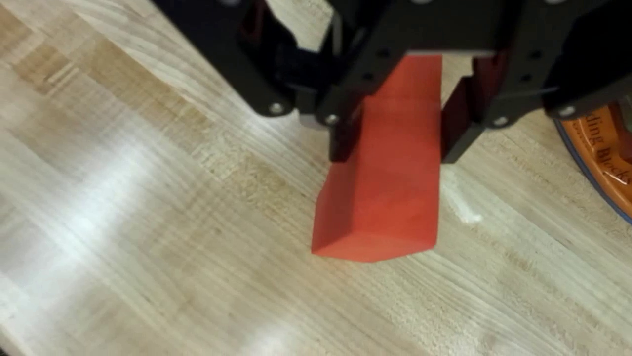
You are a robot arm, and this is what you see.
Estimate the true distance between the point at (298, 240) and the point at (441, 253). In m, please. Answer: about 0.094 m
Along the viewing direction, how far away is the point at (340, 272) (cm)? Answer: about 22.6 cm
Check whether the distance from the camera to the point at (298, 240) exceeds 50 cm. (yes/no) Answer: no
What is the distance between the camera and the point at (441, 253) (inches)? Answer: about 9.4 in
